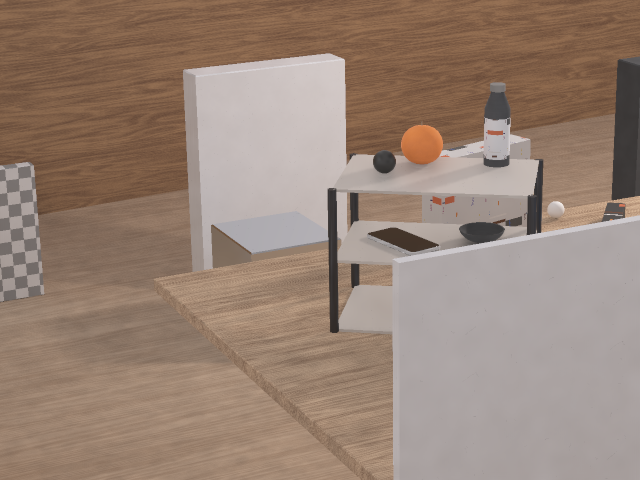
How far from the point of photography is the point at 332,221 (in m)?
2.833

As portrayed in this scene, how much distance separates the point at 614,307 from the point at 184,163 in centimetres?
437.4

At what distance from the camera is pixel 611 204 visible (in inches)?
139.13

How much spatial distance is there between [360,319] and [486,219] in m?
0.569

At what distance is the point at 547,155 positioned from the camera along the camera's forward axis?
699.6cm

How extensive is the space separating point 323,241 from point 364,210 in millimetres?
1526

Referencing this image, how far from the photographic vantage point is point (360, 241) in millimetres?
2968

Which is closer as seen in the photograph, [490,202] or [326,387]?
[326,387]

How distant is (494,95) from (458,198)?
0.456 metres

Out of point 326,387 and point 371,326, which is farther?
point 371,326

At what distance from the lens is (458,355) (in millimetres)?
2218

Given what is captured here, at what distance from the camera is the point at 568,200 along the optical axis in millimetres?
6317

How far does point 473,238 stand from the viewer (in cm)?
292.3

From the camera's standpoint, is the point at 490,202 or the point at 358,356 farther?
the point at 490,202

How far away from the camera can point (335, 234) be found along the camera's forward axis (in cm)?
284.3

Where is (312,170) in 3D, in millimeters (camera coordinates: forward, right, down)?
(5386, -27, -247)

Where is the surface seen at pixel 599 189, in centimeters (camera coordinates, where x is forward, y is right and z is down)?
(646.0, 119.2, -21.5)
